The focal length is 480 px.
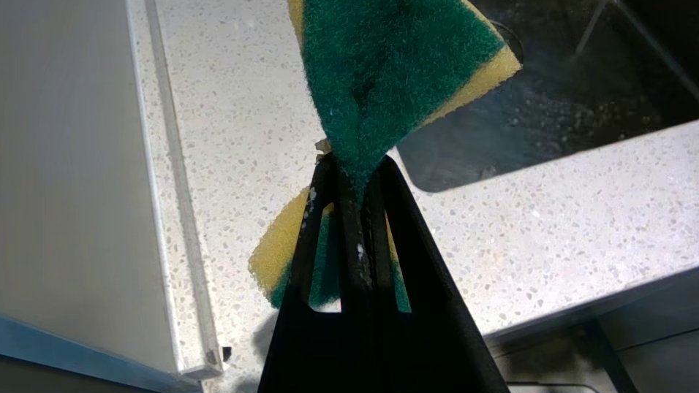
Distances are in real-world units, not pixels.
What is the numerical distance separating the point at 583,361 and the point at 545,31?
67.6 centimetres

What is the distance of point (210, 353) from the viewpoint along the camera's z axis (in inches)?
10.66

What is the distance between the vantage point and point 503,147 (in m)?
0.640

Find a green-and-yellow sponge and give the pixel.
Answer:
(386, 55)

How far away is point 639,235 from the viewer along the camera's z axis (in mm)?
335

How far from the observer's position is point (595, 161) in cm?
36.5

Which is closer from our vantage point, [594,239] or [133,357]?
[133,357]

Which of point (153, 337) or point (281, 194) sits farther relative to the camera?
point (281, 194)

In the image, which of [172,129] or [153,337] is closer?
[153,337]

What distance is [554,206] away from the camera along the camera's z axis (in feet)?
1.127

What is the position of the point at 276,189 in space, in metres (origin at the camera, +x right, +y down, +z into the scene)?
(-0.055, -0.005, 0.345)

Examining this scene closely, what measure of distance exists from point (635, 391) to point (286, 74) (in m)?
0.968

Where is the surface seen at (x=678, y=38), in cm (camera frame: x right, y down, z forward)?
(44.2, -21.4, 66.5)

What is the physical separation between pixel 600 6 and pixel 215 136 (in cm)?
66.7

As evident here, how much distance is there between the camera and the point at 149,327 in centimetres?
21.7

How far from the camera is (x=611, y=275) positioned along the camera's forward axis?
1.049ft

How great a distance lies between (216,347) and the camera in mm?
285

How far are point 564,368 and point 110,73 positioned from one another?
102.1 centimetres
